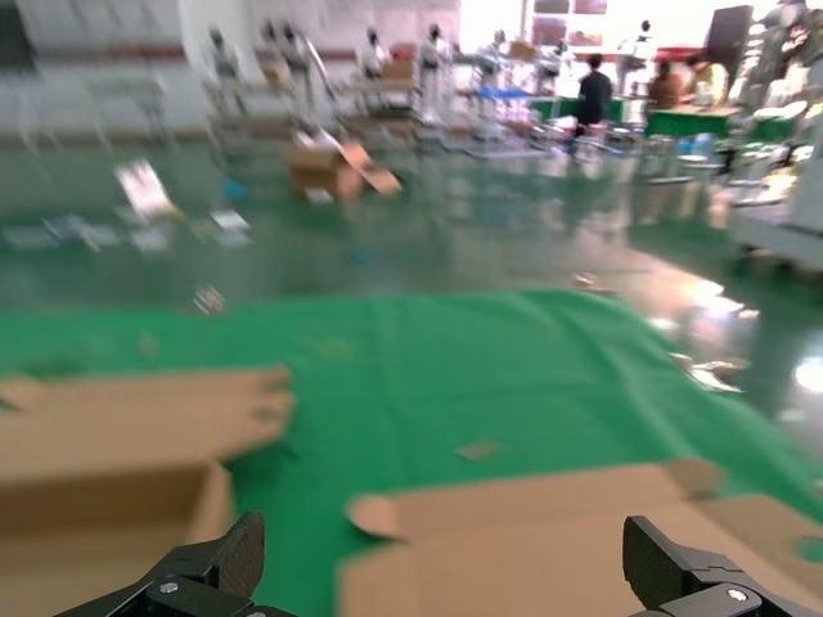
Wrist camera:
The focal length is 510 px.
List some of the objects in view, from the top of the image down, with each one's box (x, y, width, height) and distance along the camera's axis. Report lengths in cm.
- green covered table: [530, 98, 95, 25], 562.3 cm
- green covered table: [646, 105, 147, 38], 481.1 cm
- open brown cardboard box: [287, 144, 114, 55], 403.5 cm
- white paper sheet: [116, 159, 59, 58], 354.8 cm
- green covered table: [0, 291, 823, 326], 55.6 cm
- open brown cardboard box: [0, 369, 293, 248], 37.5 cm
- open brown cardboard box: [339, 460, 484, 157], 35.8 cm

